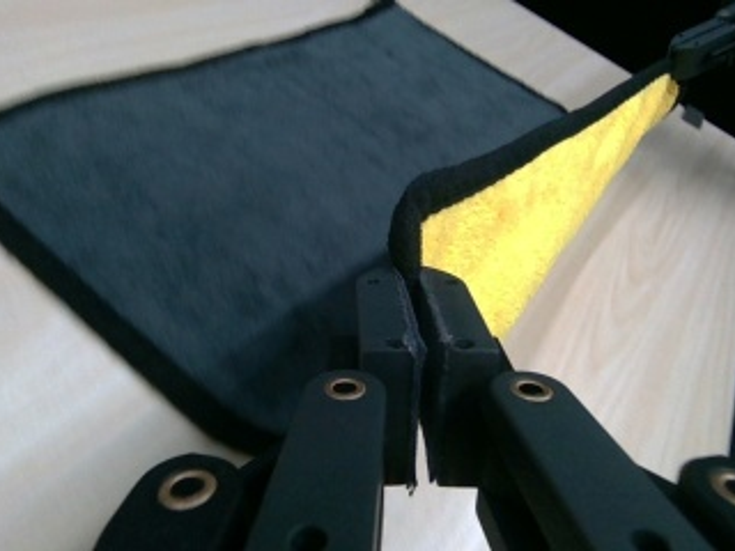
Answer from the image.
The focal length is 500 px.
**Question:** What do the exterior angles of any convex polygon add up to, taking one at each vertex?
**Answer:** They always add up to 360 degrees.

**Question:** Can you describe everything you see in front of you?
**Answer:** My black gripper is holding the edge of a cloth that is dark grey-blue on one side and yellow on the other, with a black border. The cloth lies on a pale wood-grain surface, with one side lifted and folded up. Another black gripper-like device holds it at the upper right, and the background beyond the surface is dark.

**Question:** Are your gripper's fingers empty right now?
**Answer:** No, they're holding the cloth's edge.

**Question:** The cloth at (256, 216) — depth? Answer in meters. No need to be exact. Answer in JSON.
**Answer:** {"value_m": 0.23}

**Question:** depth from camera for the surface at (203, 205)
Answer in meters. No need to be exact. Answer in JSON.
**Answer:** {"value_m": 0.22}

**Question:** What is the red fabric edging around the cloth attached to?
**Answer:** The edging is black, not red; it borders the cloth.

